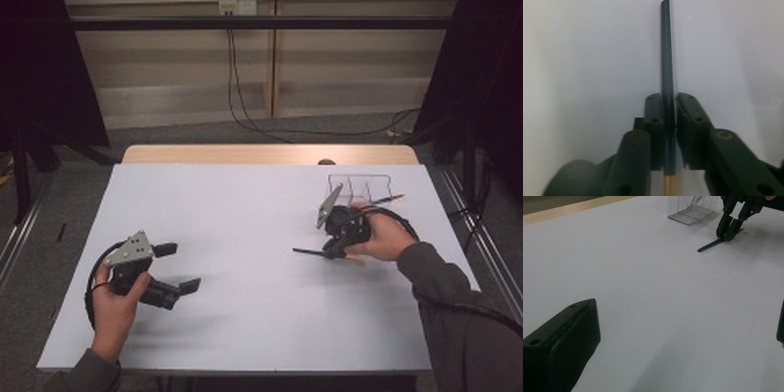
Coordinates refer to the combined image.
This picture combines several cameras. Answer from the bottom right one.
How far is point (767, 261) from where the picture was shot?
11.49 inches

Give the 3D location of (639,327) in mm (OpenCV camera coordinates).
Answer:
(-13, 33, 189)

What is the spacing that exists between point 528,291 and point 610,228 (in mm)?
181

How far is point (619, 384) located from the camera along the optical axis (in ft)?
0.488

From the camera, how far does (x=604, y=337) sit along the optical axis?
0.180 meters

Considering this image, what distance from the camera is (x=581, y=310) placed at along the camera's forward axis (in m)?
0.081

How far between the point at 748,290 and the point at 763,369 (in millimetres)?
110

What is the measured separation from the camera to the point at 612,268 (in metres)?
0.258

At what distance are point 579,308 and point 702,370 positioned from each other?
121 mm

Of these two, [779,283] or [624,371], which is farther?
[779,283]

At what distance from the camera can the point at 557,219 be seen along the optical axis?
36.2 cm

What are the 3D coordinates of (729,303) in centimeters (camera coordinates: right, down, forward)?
(9.2, 1.1, 21.9)

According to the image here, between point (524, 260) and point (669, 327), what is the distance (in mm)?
214

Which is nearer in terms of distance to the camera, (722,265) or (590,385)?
(590,385)

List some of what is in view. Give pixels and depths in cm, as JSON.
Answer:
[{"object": "organiser box", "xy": [689, 210], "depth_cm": 35.7}]

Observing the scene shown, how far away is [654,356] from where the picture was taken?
167 mm

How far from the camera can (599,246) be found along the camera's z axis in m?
0.300

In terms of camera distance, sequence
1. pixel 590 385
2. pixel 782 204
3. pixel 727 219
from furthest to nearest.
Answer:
pixel 782 204, pixel 727 219, pixel 590 385
